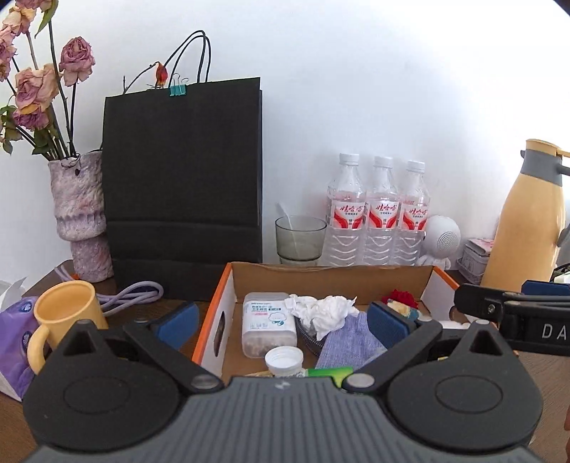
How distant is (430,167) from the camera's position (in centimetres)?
45.1

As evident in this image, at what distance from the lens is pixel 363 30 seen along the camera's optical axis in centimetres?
35.6

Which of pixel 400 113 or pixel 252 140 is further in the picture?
pixel 400 113

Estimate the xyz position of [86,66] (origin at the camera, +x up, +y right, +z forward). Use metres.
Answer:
(0.243, -0.279, 0.235)

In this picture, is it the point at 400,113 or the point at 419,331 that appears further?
the point at 400,113

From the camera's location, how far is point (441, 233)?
427 mm

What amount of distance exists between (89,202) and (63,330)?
241 millimetres

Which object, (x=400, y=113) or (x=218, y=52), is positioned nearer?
(x=218, y=52)

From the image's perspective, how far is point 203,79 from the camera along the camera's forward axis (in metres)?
0.39

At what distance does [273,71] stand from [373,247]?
352 mm

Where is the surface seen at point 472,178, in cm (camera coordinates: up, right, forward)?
(12.9, 40.4, 45.6)

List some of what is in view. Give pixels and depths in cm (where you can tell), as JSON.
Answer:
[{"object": "orange-edged cardboard box", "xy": [331, 276], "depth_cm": 38.7}, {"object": "crumpled white tissue", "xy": [322, 312], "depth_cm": 30.3}, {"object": "round white cap", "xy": [284, 360], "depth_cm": 26.5}, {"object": "soft blue cloth", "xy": [351, 338], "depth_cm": 29.0}, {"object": "see-through tub", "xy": [268, 322]}, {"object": "yellow ceramic mug", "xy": [66, 313]}]

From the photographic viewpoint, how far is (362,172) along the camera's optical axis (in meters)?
0.44

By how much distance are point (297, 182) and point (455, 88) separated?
38.4 centimetres

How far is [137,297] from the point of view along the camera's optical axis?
351 mm

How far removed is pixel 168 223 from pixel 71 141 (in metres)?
0.23

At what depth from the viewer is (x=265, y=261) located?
0.51 m

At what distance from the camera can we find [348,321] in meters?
0.31
